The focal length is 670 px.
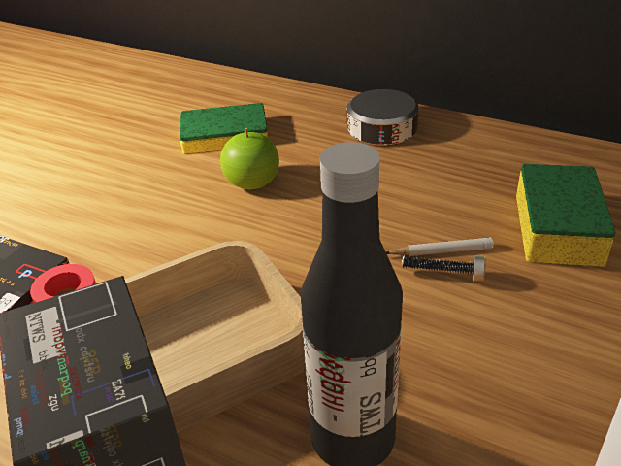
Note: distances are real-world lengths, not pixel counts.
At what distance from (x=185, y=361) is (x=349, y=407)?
0.17 metres

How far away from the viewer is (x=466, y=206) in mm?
687

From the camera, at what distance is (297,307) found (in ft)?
1.73

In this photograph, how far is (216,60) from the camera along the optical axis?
1030 mm

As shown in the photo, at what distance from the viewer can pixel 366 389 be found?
40.4 centimetres

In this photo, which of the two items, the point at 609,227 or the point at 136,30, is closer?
the point at 609,227

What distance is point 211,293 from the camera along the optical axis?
597mm

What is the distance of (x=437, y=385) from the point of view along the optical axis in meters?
0.51

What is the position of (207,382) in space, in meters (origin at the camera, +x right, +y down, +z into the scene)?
(-0.073, 0.106, 0.475)

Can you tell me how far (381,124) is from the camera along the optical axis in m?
0.77

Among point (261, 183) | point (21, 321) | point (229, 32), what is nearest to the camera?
point (21, 321)

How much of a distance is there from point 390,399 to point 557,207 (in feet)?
0.94

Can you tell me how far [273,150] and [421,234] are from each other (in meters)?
0.18

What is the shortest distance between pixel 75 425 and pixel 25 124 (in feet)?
2.24

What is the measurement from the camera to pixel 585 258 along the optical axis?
601mm

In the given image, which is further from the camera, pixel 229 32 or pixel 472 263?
pixel 229 32

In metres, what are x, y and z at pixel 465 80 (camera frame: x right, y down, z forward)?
(0.196, -0.194, 0.851)

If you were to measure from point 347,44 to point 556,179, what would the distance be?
37.5cm

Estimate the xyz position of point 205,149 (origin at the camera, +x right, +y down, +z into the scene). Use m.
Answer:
(-0.124, -0.099, 0.790)

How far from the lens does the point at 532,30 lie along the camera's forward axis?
2.544ft

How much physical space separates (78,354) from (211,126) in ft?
1.69

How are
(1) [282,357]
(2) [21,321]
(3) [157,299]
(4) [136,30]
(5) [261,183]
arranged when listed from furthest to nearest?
(4) [136,30], (5) [261,183], (3) [157,299], (1) [282,357], (2) [21,321]
